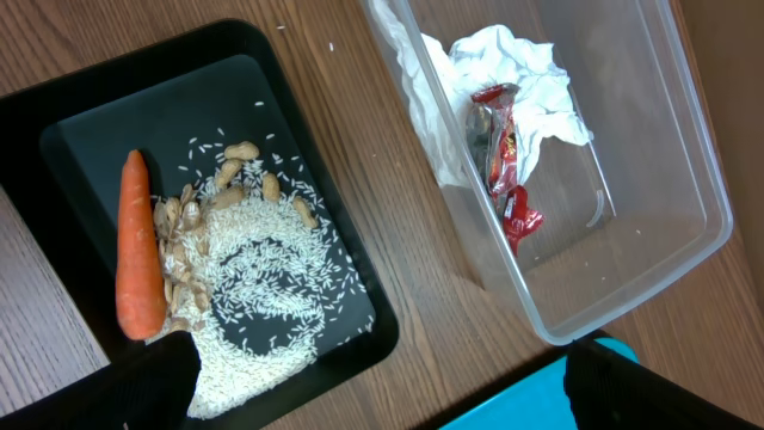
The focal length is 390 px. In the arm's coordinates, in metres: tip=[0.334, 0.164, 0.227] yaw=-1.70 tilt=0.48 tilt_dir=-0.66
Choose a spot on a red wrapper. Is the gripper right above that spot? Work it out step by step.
Red wrapper: pixel (507, 169)
Going straight down, the gripper lands at: (310, 244)
Offset right in the image: about 0.145 m
Offset up in the image: about 0.062 m
Image right, in the arm's axes = (cos(yaw), sin(yaw)) = (cos(-1.70), sin(-1.70)) = (-0.129, -0.992)
Image up, in the arm's axes = (-sin(yaw), cos(yaw)) = (0.992, -0.129)
Move = offset right * image right + offset up * image up = 0.145 * (-0.129, -0.992) + 0.062 * (0.992, -0.129) = (0.043, -0.152) m
New position = tip + move = (0.334, 0.164) + (0.043, -0.152) = (0.377, 0.012) m
Distance to move = sqrt(0.043^2 + (-0.152)^2) = 0.158 m
Lined up (within 0.02 m)? 0.158 >= 0.02, so no
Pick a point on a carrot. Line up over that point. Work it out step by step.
Carrot: pixel (137, 244)
Going straight down, the gripper lands at: (310, 244)
Offset right in the image: about -0.122 m
Offset up in the image: about 0.004 m
Image right, in the arm's axes = (cos(yaw), sin(yaw)) = (cos(-1.70), sin(-1.70)) = (-0.129, -0.992)
Image up, in the arm's axes = (-sin(yaw), cos(yaw)) = (0.992, -0.129)
Move = offset right * image right + offset up * image up = -0.122 * (-0.129, -0.992) + 0.004 * (0.992, -0.129) = (0.020, 0.121) m
New position = tip + move = (0.334, 0.164) + (0.020, 0.121) = (0.354, 0.285) m
Distance to move = sqrt(0.020^2 + 0.121^2) = 0.123 m
Lined up to begin with (within 0.02 m)? 0.123 >= 0.02, so no
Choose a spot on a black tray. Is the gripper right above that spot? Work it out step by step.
Black tray: pixel (72, 109)
Going straight down, the gripper lands at: (310, 244)
Offset right in the image: about -0.166 m
Offset up in the image: about 0.098 m
Image right, in the arm's axes = (cos(yaw), sin(yaw)) = (cos(-1.70), sin(-1.70)) = (-0.129, -0.992)
Image up, in the arm's axes = (-sin(yaw), cos(yaw)) = (0.992, -0.129)
Move = offset right * image right + offset up * image up = -0.166 * (-0.129, -0.992) + 0.098 * (0.992, -0.129) = (0.119, 0.152) m
New position = tip + move = (0.334, 0.164) + (0.119, 0.152) = (0.453, 0.316) m
Distance to move = sqrt(0.119^2 + 0.152^2) = 0.193 m
Lined up (within 0.02 m)? 0.193 >= 0.02, so no
